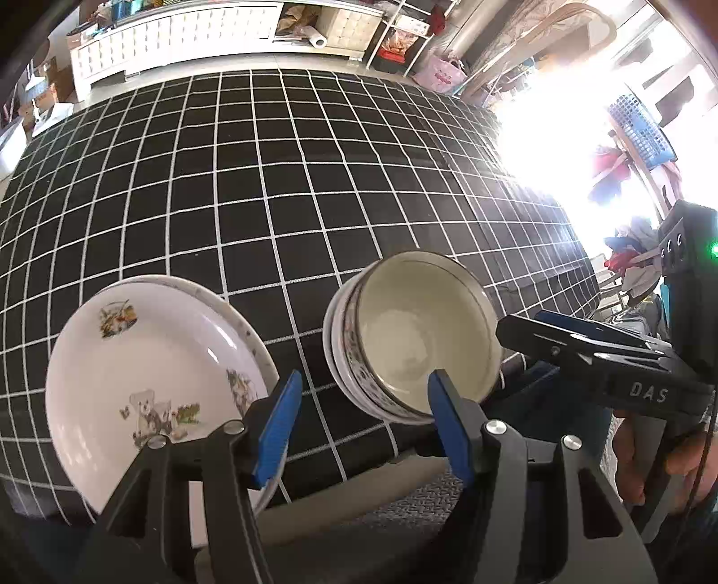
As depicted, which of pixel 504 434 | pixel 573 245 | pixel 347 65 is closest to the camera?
pixel 504 434

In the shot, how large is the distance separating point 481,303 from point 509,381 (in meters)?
0.17

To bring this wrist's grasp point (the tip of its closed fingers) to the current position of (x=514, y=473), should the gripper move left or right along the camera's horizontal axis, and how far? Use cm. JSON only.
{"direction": "right", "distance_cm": 3.6}

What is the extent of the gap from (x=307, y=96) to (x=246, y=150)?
162 millimetres

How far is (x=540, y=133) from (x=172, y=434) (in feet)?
7.06

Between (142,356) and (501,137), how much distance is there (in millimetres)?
773

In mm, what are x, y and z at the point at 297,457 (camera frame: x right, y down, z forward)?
(-51, 120, 184)

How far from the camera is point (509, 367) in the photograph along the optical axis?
0.949 ft

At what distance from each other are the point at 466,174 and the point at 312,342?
360mm

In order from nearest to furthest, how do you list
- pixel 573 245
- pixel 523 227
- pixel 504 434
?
pixel 504 434 → pixel 523 227 → pixel 573 245

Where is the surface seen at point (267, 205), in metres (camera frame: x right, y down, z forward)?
(-0.093, -0.093, 0.244)

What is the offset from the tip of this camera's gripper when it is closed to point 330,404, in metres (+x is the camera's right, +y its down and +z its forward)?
(-0.026, 0.048, 0.077)

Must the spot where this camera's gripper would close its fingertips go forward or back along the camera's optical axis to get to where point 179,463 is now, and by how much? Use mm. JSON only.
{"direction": "back", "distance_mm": 76}

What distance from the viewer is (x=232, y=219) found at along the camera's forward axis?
0.743ft

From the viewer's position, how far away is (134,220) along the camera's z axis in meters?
0.19

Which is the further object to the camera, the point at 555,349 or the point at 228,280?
the point at 228,280

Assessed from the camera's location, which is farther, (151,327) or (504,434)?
(151,327)

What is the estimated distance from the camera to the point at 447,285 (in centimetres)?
17.7

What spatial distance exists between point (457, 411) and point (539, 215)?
0.54 metres

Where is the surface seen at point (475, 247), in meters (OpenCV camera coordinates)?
(0.146, -0.070, 0.333)

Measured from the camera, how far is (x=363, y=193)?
0.955 feet

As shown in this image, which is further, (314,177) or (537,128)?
(537,128)

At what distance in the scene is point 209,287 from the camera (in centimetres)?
20.0

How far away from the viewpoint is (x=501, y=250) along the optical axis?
355mm

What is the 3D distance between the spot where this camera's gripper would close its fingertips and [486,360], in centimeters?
8.7

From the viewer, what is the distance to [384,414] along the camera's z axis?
144 mm

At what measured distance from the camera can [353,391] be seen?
0.14 metres
